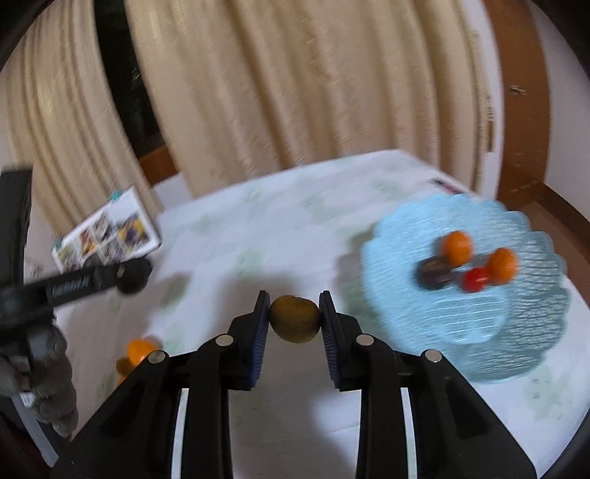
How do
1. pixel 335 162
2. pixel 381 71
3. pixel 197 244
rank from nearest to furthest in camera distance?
pixel 197 244
pixel 335 162
pixel 381 71

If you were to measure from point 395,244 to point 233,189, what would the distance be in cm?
37.9

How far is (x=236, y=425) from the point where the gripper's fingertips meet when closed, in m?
0.130

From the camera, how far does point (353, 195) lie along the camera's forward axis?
377 millimetres

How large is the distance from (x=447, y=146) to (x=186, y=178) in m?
0.957

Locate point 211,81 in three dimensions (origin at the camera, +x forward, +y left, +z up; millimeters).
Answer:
(477, 220, 435)

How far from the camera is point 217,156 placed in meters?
0.672

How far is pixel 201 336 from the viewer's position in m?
0.226

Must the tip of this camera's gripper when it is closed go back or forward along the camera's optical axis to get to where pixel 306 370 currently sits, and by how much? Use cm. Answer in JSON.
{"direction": "forward", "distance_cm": 4.4}

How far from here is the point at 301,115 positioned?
666 millimetres

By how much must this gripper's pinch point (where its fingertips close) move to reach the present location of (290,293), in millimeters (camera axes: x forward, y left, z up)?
(120, 4, -22)

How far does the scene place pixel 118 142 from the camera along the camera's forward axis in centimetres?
53.3

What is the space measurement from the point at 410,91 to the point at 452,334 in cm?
79.1

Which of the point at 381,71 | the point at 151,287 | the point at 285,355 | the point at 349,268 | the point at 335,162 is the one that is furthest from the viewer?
the point at 381,71

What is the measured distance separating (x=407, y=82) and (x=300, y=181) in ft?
1.872

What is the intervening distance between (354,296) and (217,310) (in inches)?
6.23

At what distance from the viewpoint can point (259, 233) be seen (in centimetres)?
36.1

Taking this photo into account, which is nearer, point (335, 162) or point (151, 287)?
point (151, 287)

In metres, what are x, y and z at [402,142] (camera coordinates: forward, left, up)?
(0.681, -0.391, 0.349)

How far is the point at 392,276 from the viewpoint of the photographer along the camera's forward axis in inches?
7.72

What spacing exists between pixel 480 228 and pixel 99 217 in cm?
66.2

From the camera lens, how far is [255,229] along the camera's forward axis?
37.2 centimetres

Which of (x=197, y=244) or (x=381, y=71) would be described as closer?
(x=197, y=244)

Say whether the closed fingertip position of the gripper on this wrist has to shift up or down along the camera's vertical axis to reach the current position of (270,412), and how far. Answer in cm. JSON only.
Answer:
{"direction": "down", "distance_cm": 10.5}

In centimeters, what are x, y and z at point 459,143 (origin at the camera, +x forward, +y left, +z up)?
(63.4, -64.2, 37.7)

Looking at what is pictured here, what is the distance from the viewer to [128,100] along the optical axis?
1.179 metres

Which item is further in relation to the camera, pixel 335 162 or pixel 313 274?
pixel 335 162
